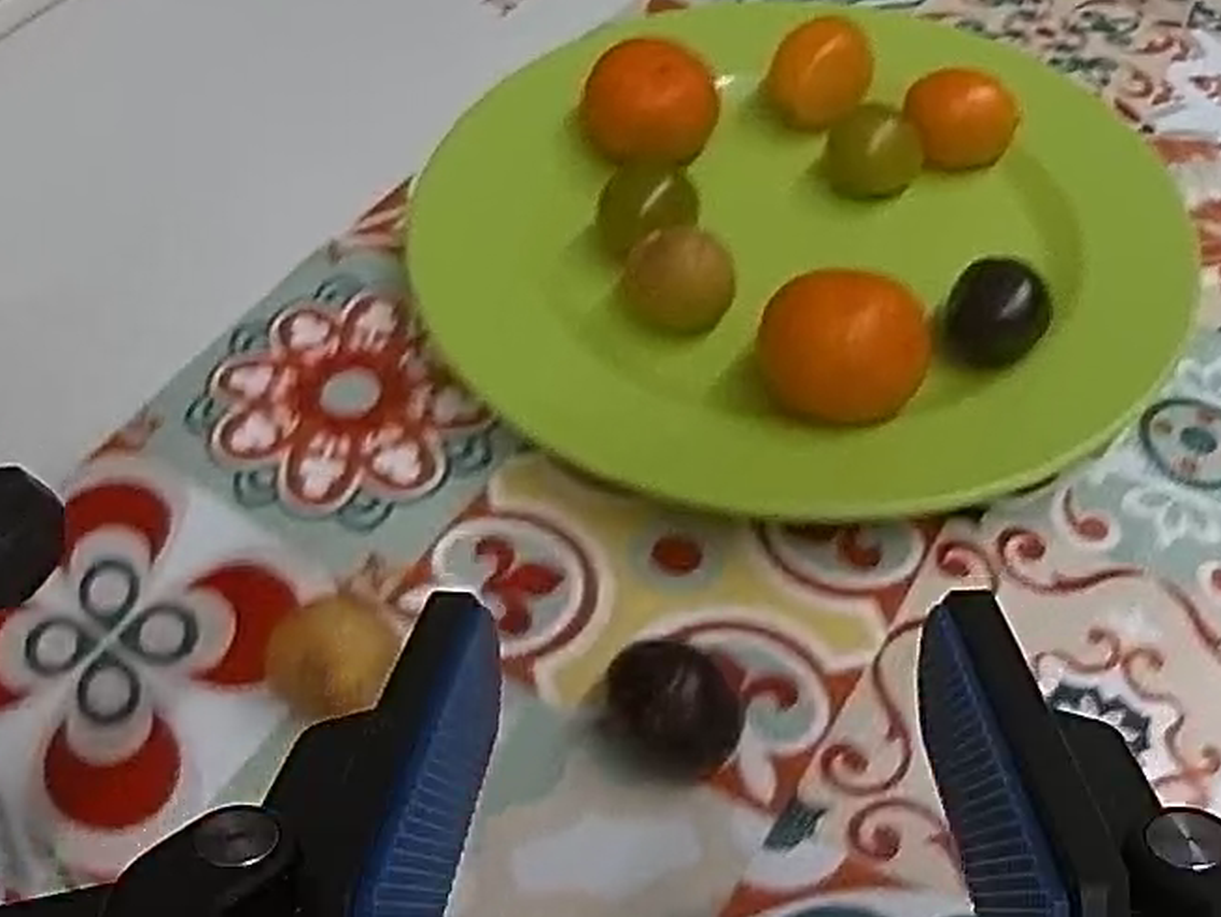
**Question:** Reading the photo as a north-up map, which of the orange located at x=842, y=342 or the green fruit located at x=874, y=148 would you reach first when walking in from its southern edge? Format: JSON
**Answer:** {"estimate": "the orange"}

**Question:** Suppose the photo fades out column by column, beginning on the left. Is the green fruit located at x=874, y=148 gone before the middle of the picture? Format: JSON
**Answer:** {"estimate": "no"}

